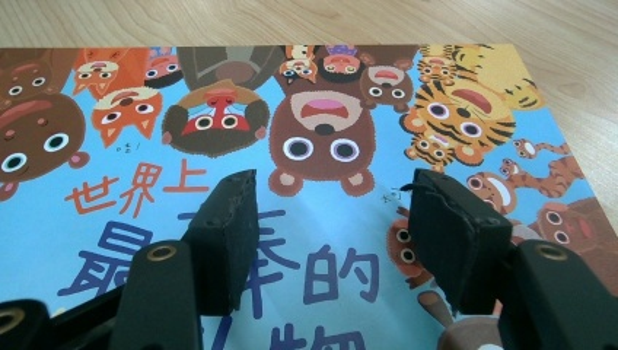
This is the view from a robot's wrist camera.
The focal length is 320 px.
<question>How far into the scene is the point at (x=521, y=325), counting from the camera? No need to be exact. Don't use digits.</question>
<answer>sixty millimetres</answer>
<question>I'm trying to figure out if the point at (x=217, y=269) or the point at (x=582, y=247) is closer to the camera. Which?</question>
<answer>the point at (x=217, y=269)</answer>
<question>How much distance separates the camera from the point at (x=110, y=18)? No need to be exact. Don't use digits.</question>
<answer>two hundred eight millimetres</answer>
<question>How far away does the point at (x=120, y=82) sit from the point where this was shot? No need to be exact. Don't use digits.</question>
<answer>one hundred forty-six millimetres</answer>
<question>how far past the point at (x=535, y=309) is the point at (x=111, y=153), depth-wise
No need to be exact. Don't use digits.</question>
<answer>seventy-three millimetres</answer>
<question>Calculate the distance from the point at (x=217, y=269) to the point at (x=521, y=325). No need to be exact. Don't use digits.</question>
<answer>sixty-one millimetres</answer>
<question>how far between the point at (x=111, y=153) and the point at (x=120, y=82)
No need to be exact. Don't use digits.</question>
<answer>forty-one millimetres</answer>
